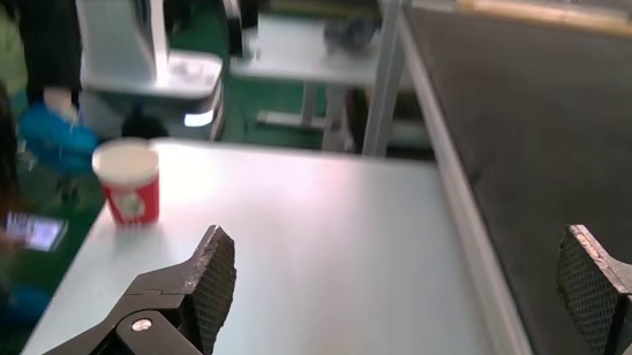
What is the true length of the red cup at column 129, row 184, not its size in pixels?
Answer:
about 11.6 cm
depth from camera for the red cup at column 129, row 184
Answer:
about 64.6 cm
